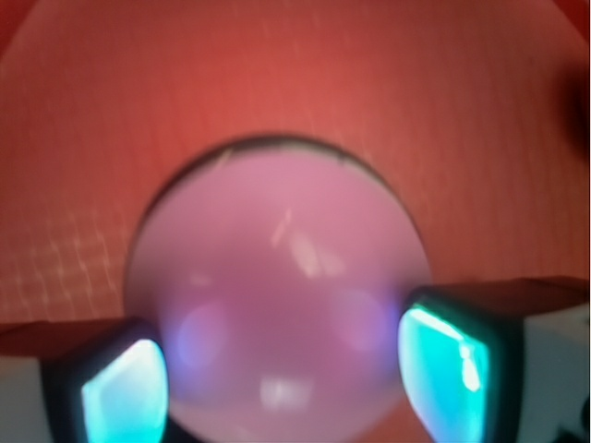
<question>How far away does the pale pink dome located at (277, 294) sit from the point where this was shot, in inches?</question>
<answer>~2.9 inches</answer>
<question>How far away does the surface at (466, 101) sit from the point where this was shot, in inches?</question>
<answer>~3.7 inches</answer>
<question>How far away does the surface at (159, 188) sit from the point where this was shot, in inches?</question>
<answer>~3.7 inches</answer>
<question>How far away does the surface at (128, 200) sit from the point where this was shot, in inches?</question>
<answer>~3.7 inches</answer>
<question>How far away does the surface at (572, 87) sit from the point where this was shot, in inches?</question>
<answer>~3.8 inches</answer>
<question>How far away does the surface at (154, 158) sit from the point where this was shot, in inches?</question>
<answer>~3.7 inches</answer>
